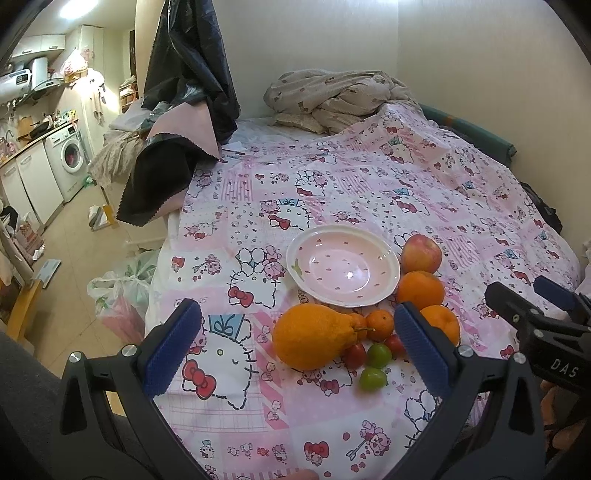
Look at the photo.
Estimate depth: the point at (221, 232). I need it in cm.
Answer:
about 44.6 cm
Estimate depth: the point at (306, 302). I need it in cm.
Answer:
about 33.8 cm
Estimate depth: the point at (233, 75). I need it in cm.
Answer:
about 124.1 cm
Estimate depth: the point at (137, 310). I need it in cm.
Answer:
about 56.5 cm
Estimate depth: the point at (273, 236). I need it in cm.
Answer:
about 45.3 cm
Estimate depth: the point at (322, 383). I need it in cm.
Answer:
about 23.4 cm
What's the z-distance of the point at (223, 258) from the camera? I need it in cm.
Answer:
about 39.7 cm
What's the as-the-crow-flies distance from the point at (137, 310) to the point at (322, 383)? I need it in cm.
Answer:
about 63.4 cm
